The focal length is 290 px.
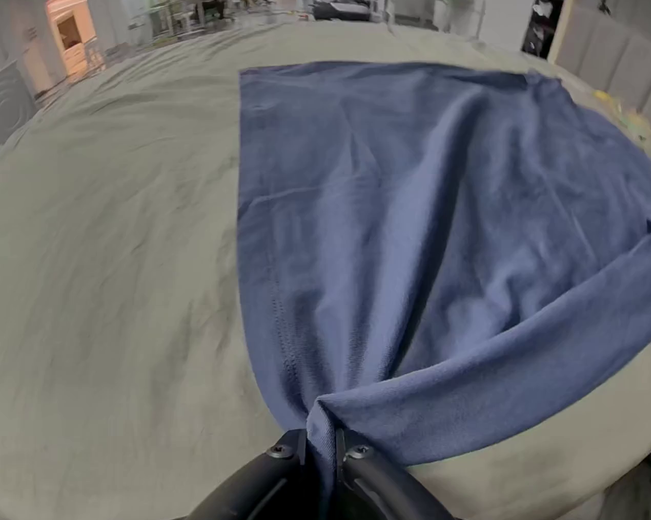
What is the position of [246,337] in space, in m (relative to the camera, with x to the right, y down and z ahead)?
(-0.035, 0.034, 0.124)

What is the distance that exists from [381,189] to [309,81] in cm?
22.3

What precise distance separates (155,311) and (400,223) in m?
0.14

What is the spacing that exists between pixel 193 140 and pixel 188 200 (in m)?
0.09

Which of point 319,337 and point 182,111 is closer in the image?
point 319,337

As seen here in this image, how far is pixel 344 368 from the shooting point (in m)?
0.11

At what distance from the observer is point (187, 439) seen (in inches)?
4.01

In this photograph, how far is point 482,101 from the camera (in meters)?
0.28

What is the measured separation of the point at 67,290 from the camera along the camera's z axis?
142 millimetres

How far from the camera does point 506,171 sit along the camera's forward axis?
0.20 m

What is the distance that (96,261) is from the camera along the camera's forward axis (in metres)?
0.15

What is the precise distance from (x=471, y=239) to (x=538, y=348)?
7.2 cm

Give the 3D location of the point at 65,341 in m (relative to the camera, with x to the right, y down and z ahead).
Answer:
(-0.153, 0.040, 0.121)

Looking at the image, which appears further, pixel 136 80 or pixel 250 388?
pixel 136 80

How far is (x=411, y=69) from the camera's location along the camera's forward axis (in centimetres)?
34.0

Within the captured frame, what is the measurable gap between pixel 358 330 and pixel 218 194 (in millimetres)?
129

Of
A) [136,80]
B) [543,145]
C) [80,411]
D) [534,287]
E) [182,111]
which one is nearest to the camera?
[80,411]

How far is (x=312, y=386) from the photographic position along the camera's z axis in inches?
4.33

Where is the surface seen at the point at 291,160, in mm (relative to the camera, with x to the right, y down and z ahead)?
(-24, -71, 201)

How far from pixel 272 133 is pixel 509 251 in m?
0.20

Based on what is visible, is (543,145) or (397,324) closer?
(397,324)

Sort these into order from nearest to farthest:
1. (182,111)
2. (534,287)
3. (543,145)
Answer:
(534,287) < (543,145) < (182,111)

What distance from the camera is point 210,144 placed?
0.743 ft
